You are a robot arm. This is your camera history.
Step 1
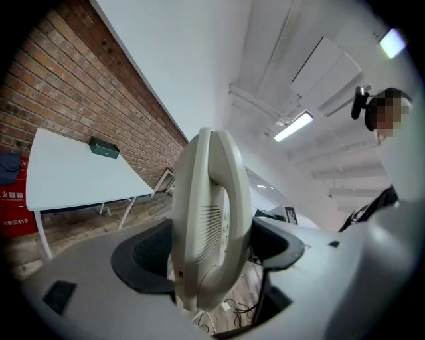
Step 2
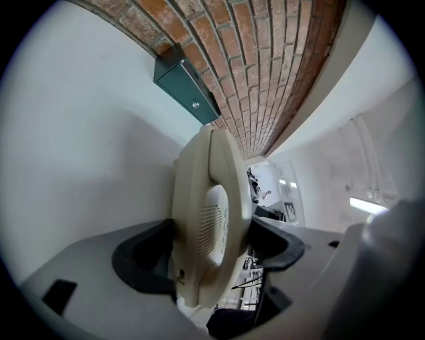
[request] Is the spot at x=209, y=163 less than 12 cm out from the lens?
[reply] Yep
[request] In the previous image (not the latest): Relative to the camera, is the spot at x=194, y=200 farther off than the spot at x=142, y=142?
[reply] Nope
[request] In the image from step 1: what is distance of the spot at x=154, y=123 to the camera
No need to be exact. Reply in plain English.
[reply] I'd say 106 cm.
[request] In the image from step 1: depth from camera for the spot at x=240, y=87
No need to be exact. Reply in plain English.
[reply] Its depth is about 186 cm.
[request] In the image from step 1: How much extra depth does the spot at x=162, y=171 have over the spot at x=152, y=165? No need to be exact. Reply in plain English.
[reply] The spot at x=162, y=171 sits 42 cm further back.
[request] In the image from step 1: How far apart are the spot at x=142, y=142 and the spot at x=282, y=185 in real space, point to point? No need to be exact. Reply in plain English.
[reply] Looks like 427 cm.
